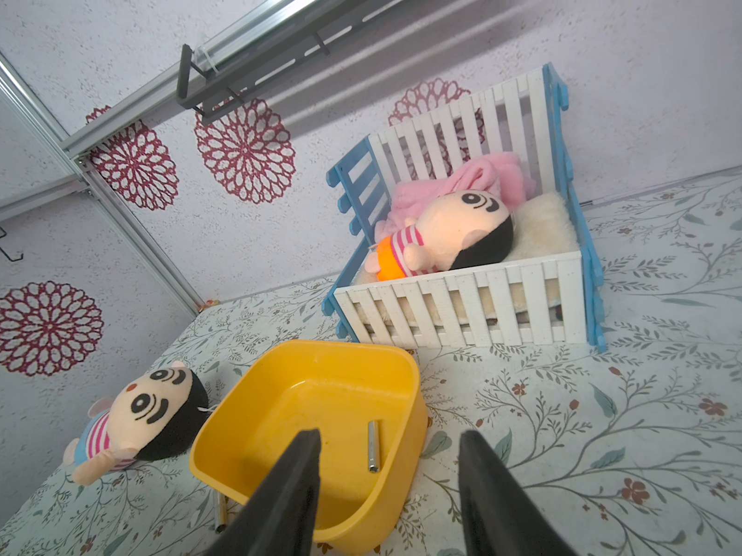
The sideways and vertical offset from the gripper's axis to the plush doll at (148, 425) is 299 millimeters left and 244 millimeters down.
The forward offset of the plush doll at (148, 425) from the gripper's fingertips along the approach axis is 202 millimeters.
